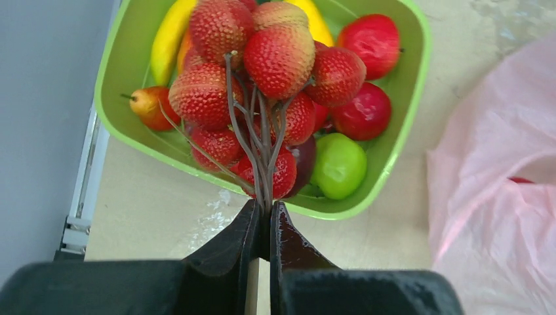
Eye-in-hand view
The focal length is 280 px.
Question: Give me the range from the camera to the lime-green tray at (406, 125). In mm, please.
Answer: About 314 millimeters.

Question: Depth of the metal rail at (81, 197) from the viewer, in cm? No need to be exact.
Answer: About 42 centimeters.

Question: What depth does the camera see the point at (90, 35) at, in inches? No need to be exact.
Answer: About 16 inches.

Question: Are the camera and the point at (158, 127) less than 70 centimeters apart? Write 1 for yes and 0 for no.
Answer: 1

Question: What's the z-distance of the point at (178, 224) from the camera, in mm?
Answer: About 394 millimeters.

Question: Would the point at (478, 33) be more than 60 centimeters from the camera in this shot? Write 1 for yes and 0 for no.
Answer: 0

